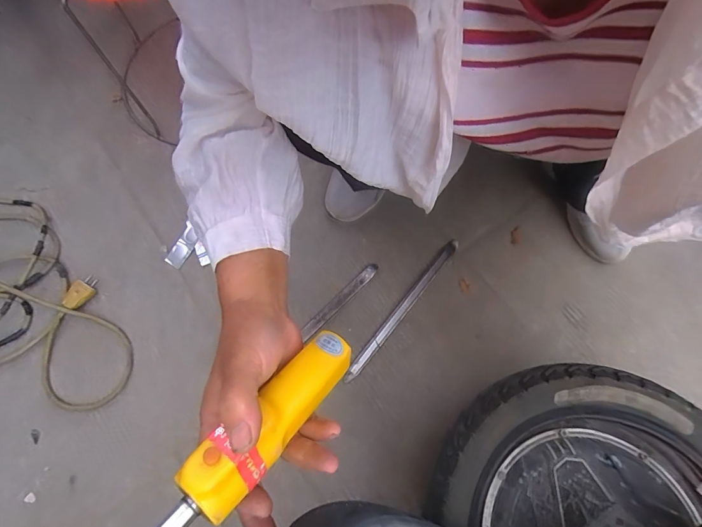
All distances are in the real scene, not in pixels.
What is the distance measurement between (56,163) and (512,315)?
2.915 ft

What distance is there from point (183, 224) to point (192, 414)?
0.318 m

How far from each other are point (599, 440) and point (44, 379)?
2.562 feet

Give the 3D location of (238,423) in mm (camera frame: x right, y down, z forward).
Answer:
(-64, 91, 219)

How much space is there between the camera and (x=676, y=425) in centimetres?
39.9

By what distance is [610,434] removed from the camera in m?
0.420

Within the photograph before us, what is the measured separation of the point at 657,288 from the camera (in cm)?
63.5

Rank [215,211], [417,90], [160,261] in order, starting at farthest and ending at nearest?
[160,261]
[215,211]
[417,90]

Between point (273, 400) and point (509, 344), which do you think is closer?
point (273, 400)

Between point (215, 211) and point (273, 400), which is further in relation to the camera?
point (215, 211)

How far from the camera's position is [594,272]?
0.643m

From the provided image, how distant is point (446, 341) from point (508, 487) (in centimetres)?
24.0

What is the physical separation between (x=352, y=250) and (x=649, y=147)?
494mm

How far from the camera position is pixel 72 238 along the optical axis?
676mm

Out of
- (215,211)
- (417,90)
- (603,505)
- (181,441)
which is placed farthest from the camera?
(181,441)

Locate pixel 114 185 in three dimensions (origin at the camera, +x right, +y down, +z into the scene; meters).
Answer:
(-0.453, -0.150, 0.732)

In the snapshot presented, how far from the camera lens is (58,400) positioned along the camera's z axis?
59.0 centimetres

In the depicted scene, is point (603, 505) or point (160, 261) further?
point (160, 261)

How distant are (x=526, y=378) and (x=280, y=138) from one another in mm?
358

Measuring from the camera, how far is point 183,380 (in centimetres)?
60.0

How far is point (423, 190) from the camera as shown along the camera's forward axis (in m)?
0.317

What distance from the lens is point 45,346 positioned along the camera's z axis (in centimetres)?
61.2

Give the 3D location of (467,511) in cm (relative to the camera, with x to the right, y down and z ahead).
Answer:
(11.7, 24.9, 38.4)
